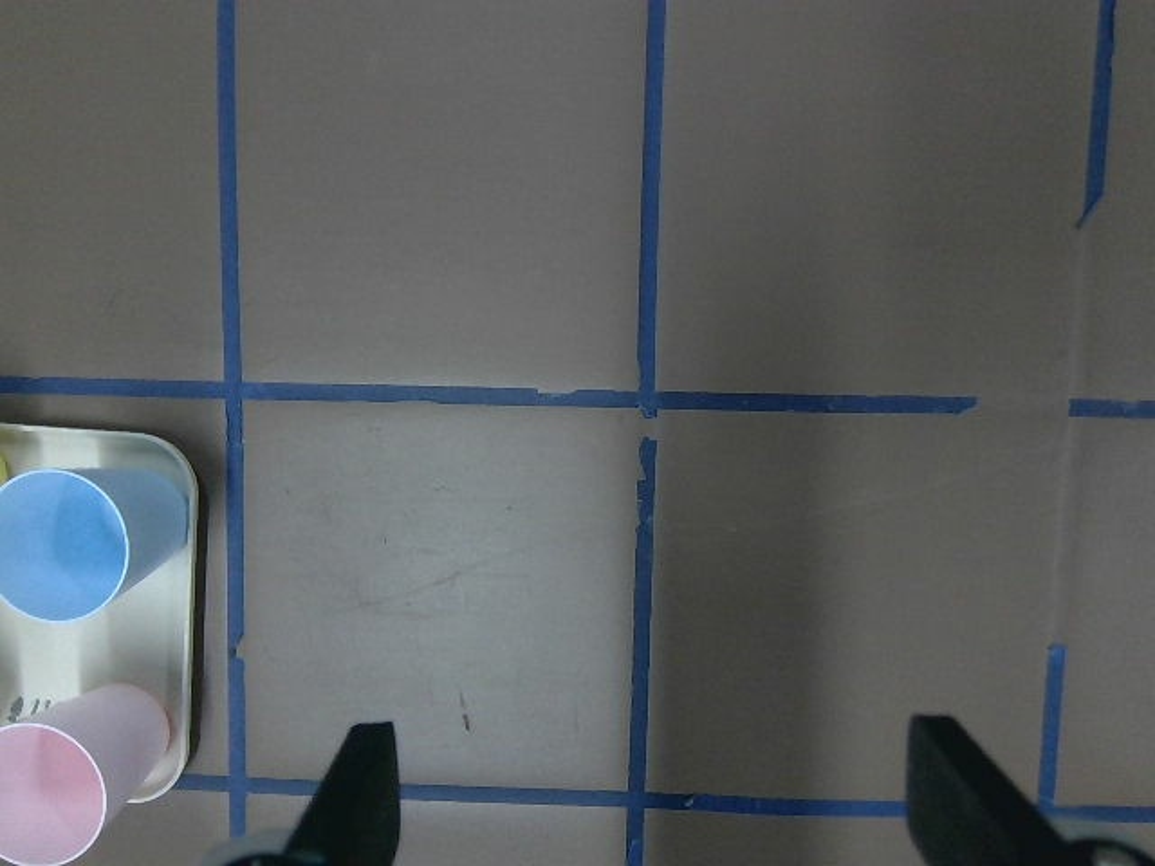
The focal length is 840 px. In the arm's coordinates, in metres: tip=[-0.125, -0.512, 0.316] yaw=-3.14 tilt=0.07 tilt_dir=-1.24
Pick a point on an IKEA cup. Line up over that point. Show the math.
IKEA cup: at (85, 533)
Going straight down, the gripper lands at: (622, 509)
Offset right in the picture ≈ -0.301 m
Offset up in the picture ≈ -0.007 m
Picture right, in the arm's axes = (cos(yaw), sin(yaw)) = (cos(-3.14), sin(-3.14)) = (-1.000, -0.002)
Picture up, in the arm's axes = (-sin(yaw), cos(yaw)) = (0.002, -1.000)
Move = offset right * picture right + offset up * picture up = -0.301 * (-1.000, -0.002) + (-0.007) * (0.002, -1.000) = (0.301, 0.008) m
Goal = tip + move = (-0.125, -0.512) + (0.301, 0.008) = (0.176, -0.504) m
Distance to move = sqrt(0.301^2 + 0.008^2) = 0.301 m
Lined up already (within 0.02 m)? 0.301 >= 0.02, so no
